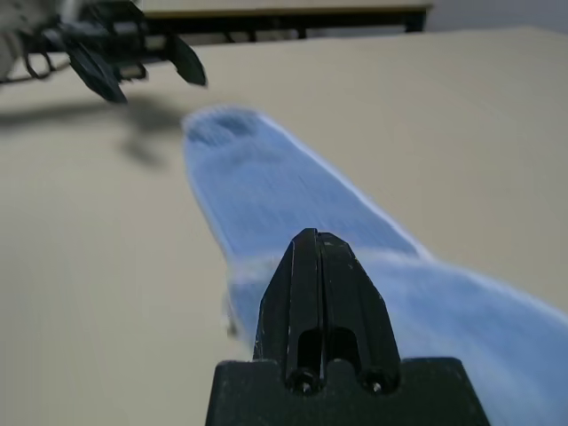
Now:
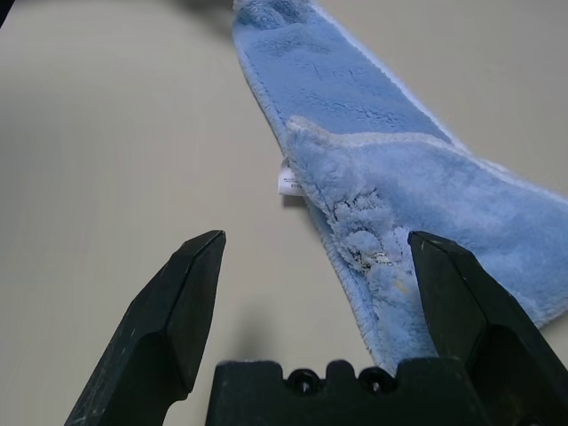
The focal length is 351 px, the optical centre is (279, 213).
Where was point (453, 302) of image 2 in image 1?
on the gripper
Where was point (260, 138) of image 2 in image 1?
[213, 264]
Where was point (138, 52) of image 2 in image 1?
[86, 182]
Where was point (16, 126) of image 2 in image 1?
out of view
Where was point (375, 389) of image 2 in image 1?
on the gripper
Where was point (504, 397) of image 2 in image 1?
on the gripper
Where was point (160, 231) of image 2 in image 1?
[99, 399]
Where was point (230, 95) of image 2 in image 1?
[181, 218]
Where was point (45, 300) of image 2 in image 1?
out of view
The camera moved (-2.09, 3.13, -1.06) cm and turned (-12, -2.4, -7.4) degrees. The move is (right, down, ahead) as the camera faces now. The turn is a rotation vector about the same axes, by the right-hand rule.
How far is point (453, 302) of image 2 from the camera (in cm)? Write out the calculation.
In image 1: it moves with the camera, so can't triangulate
Estimated depth ≈ 9.0 cm
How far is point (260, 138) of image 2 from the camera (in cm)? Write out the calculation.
In image 1: (213, 264)
Lens distortion: small
Without the rotation = (213, 264) rotated by (12, 2.4, 7.4) degrees = (227, 182)
Parallax in y = 182 - 138 = 44 px
Pixels from centre = 182 - 213 = -31 px
Depth = (focal length · move down - pixels from centre · move ahead) / parallax = (351 · 3.13 - (-31) · (-1.06)) / 44 = (1098.63 - 32.86) / 44 = 1065.77 / 44 = 24.2 cm
